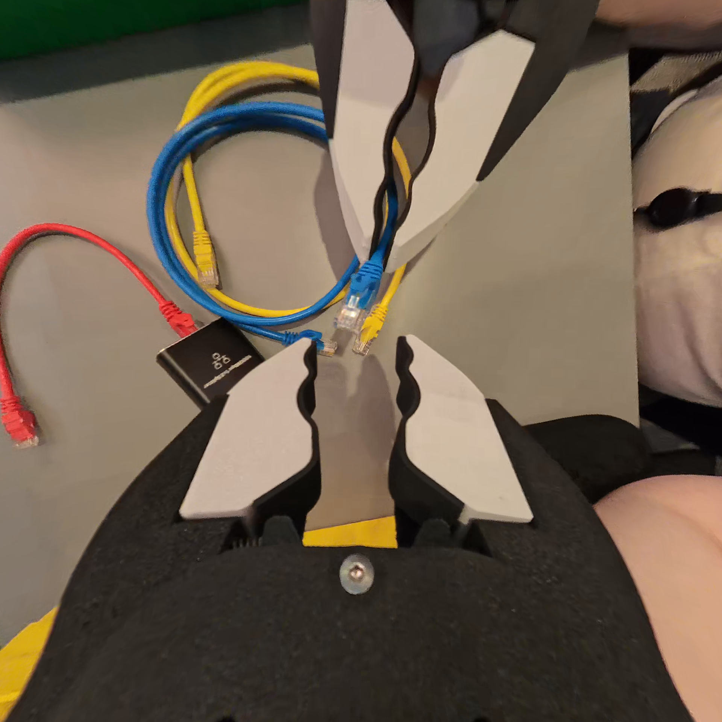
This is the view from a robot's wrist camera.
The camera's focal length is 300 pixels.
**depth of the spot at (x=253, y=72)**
about 199 millimetres

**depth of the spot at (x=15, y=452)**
about 240 millimetres

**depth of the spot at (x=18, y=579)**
about 256 millimetres

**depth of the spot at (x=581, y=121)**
about 223 millimetres

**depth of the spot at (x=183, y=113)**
about 207 millimetres

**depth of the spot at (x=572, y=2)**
about 94 millimetres

